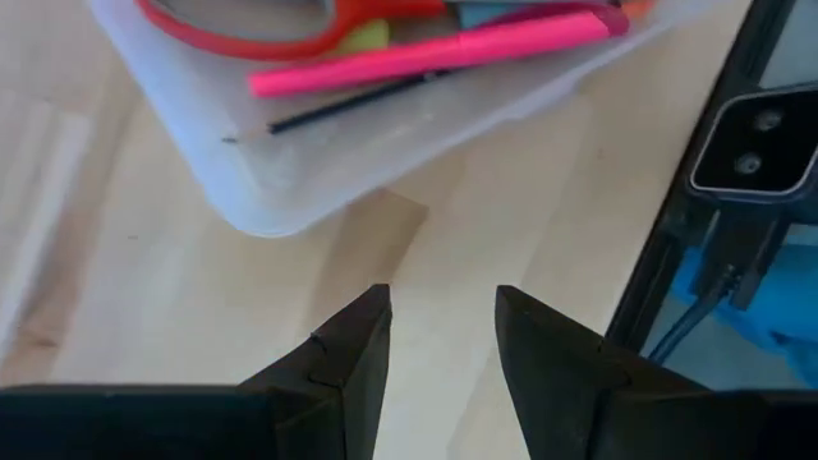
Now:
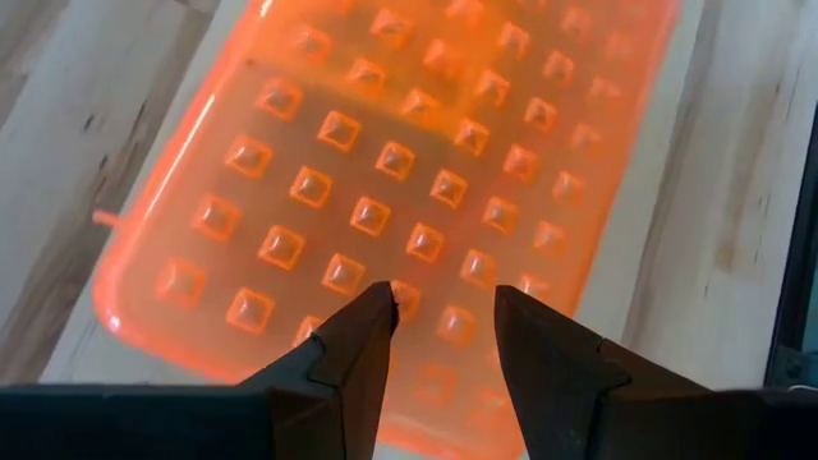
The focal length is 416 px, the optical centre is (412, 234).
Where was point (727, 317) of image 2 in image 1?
[653, 47]
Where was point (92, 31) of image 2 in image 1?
out of view
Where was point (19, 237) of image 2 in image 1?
out of view
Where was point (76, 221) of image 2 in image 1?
out of view
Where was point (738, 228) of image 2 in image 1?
out of view
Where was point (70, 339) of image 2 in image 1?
out of view
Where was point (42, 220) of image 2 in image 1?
out of view
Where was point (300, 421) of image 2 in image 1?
on the gripper
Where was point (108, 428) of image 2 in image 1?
on the gripper
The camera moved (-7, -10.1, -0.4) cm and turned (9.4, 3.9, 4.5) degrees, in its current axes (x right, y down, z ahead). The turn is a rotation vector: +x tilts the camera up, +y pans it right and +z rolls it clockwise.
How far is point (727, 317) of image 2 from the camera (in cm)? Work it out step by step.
In image 1: (653, 47)
Lens distortion: small
Without the rotation = (653, 47) rotated by (-9.4, -3.9, -4.5) degrees = (593, 114)
Parallax in y = 114 − 317 = -203 px
Pixels from centre = 114 − 234 = -120 px
Depth = (focal length × move down − pixels from centre × move ahead) ÷ parallax = (416 × (-10.1) − (-120) × (-0.4)) ÷ (-203) = (-4201.6 − 48) ÷ (-203) = -4249.6 ÷ (-203) = 20.9 cm
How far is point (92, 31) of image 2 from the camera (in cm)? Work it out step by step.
In image 1: out of view, so can't triangulate
Depth by eye ≈ 14.3 cm
